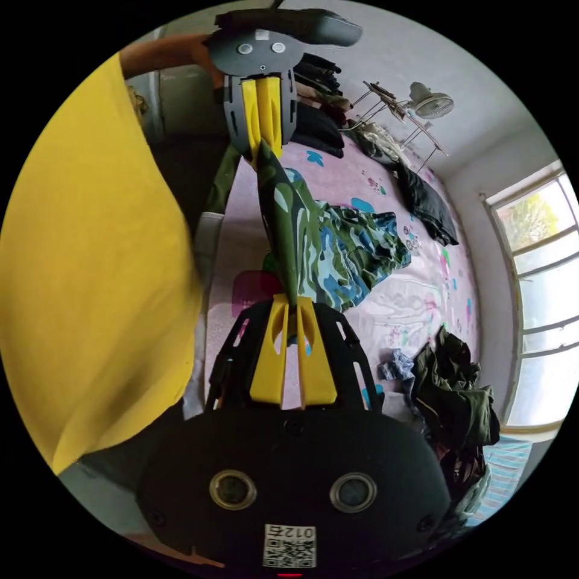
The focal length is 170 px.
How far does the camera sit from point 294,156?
50.9cm

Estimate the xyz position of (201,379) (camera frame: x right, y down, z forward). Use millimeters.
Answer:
(-195, 191, 331)

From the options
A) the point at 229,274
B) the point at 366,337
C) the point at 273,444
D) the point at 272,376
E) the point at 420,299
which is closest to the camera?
the point at 273,444

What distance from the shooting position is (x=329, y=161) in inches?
22.32

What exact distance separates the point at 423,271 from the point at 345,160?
2.063 ft

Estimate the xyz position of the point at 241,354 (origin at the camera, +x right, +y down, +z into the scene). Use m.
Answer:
(-0.021, 0.028, 0.074)

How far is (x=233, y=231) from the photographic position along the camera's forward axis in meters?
0.396

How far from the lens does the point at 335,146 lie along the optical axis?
544mm

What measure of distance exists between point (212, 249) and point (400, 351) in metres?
0.651

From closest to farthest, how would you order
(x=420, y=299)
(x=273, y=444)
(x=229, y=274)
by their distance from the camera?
(x=273, y=444) < (x=229, y=274) < (x=420, y=299)

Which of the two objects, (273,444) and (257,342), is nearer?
(273,444)

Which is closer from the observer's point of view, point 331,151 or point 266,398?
point 266,398

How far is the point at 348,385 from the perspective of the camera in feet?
0.201

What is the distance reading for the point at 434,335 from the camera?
622 millimetres

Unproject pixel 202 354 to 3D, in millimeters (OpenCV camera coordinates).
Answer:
(-189, 133, 340)

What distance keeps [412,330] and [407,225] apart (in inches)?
19.69

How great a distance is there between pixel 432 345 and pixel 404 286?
0.351 metres

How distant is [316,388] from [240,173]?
0.563m

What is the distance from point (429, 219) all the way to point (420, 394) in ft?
2.859

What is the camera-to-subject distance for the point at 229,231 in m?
0.392

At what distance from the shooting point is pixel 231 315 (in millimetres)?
366

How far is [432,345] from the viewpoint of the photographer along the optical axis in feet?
1.982
